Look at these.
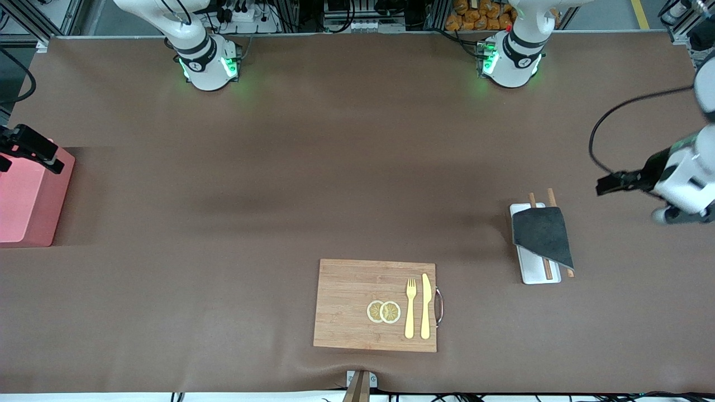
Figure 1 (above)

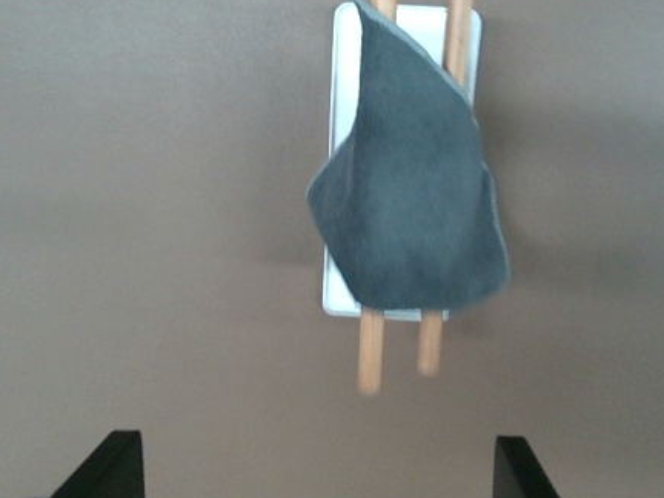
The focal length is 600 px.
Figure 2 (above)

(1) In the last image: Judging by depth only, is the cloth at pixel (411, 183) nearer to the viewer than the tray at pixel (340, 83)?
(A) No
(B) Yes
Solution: B
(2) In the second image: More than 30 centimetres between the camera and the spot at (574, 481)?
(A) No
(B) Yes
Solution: B
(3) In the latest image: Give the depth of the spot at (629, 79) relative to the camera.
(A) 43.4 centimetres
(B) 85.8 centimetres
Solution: A
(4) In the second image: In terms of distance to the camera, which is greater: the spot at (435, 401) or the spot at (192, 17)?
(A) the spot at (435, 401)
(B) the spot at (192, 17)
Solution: A
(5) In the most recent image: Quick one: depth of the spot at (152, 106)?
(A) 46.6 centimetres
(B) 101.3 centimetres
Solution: A
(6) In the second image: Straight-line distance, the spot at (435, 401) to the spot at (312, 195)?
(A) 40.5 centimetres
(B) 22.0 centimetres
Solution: B
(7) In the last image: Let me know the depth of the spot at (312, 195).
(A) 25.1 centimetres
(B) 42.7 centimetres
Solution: B
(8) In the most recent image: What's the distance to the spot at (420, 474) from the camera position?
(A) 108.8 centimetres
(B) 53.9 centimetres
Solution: B
